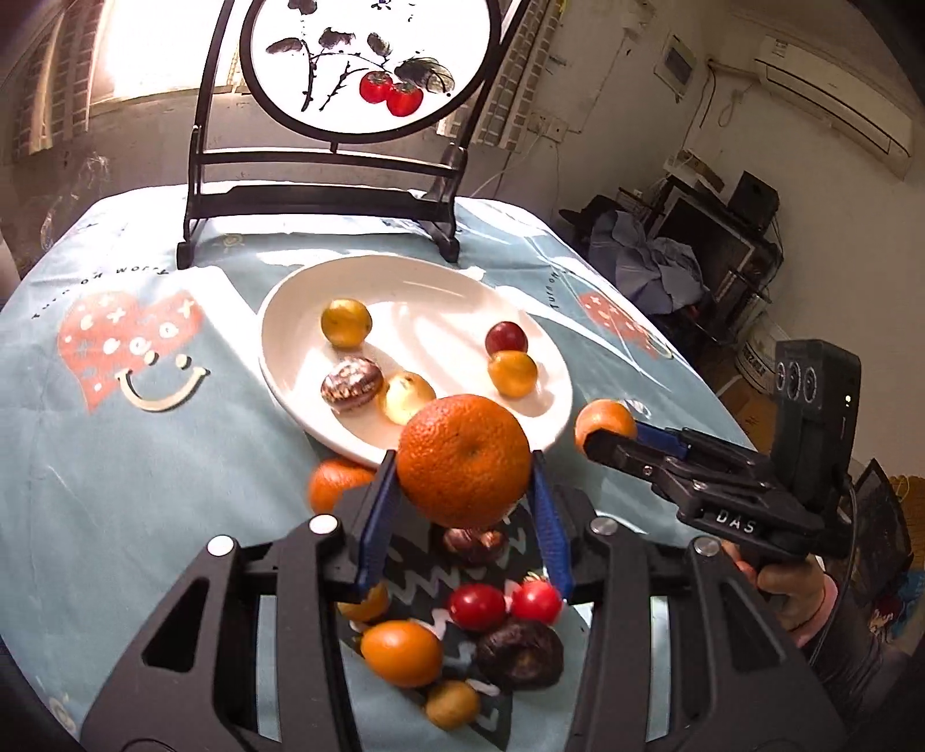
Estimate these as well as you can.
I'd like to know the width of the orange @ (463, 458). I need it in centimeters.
My estimate is 4.4 centimeters.
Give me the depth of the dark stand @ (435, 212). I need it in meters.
The camera is 0.478 meters from the dark stand @ (435, 212).
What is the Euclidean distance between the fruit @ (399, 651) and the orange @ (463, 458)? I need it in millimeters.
About 104 millimeters.
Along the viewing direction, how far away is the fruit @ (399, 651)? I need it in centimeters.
Depth: 11.9 centimeters.
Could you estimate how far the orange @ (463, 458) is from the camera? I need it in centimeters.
Roughly 10.8 centimeters from the viewpoint.
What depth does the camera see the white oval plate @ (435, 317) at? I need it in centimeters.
34.7 centimeters, roughly.
